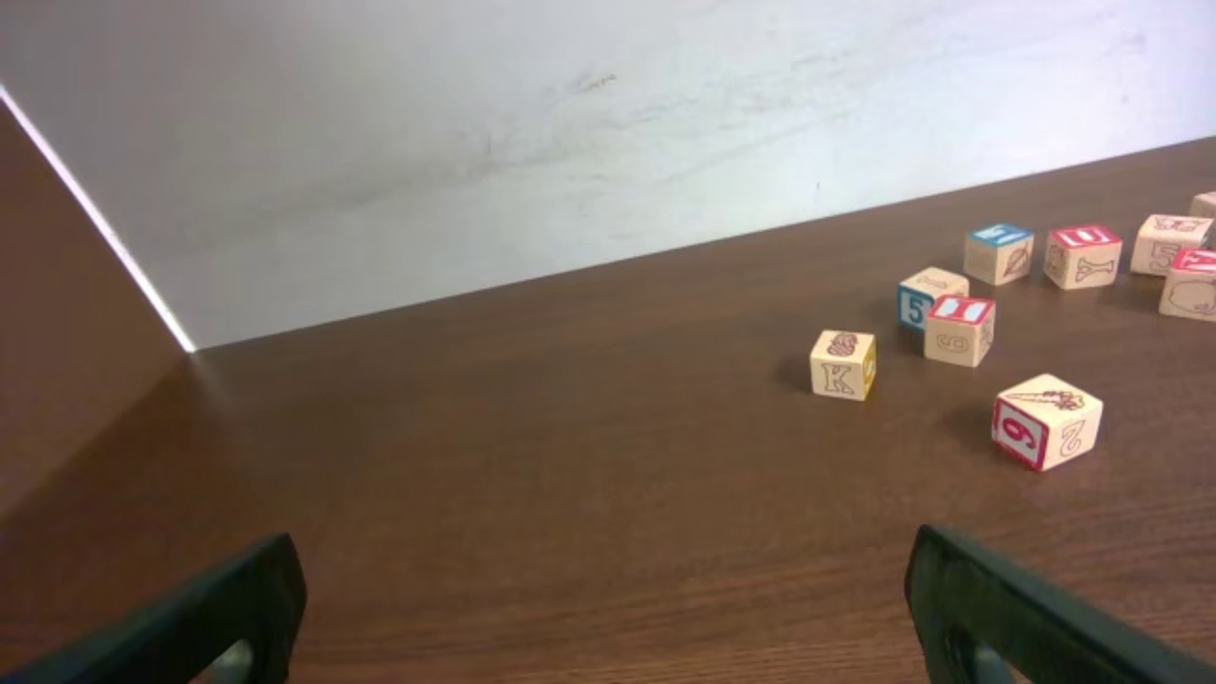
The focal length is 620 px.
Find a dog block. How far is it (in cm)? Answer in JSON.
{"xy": [846, 350], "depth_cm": 35.9}
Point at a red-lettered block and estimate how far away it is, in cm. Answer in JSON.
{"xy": [1083, 247], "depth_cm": 39.2}
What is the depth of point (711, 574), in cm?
28.8
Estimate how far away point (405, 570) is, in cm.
33.7
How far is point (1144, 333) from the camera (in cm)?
35.6
